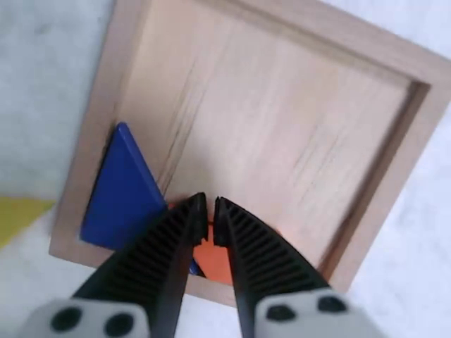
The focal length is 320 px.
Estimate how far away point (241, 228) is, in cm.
11.1
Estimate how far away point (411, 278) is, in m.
0.143
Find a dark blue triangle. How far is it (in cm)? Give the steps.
Position in the image: (120, 190)
Endpoints: (96, 180), (164, 201)
Span in pixels = √((164 - 96)² + (201 - 180)²) = 71 px
Real span ≈ 2.7 cm
Depth = focal length × real span / span in pixels = 320 × 2.7 / 71 = 12.2 cm
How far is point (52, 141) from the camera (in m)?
0.124
